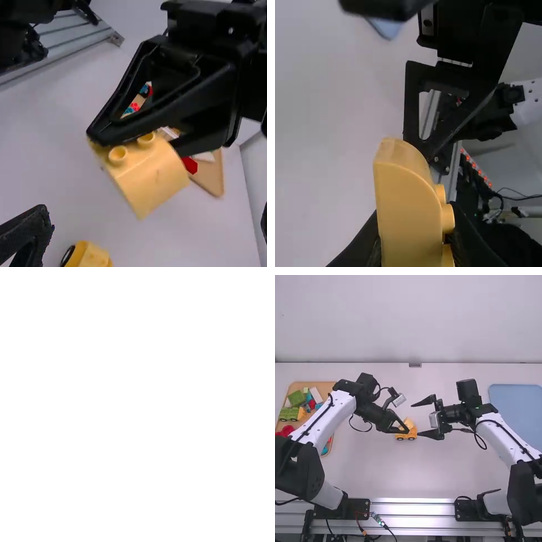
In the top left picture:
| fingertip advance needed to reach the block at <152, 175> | 12 mm |
